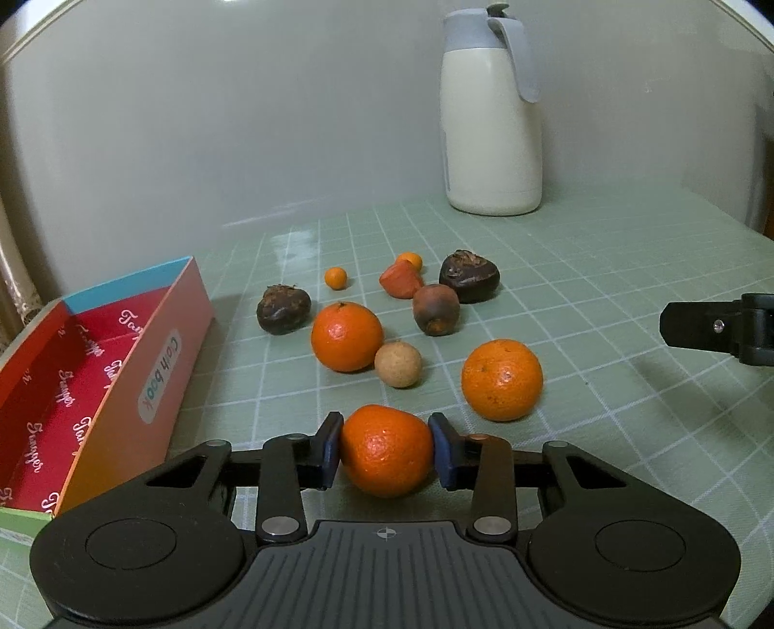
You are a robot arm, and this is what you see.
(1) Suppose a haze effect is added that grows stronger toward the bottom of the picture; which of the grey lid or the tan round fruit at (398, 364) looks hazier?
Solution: The tan round fruit
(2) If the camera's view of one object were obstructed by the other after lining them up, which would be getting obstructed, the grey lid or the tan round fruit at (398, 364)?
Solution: The grey lid
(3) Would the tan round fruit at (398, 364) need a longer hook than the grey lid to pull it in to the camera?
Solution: No
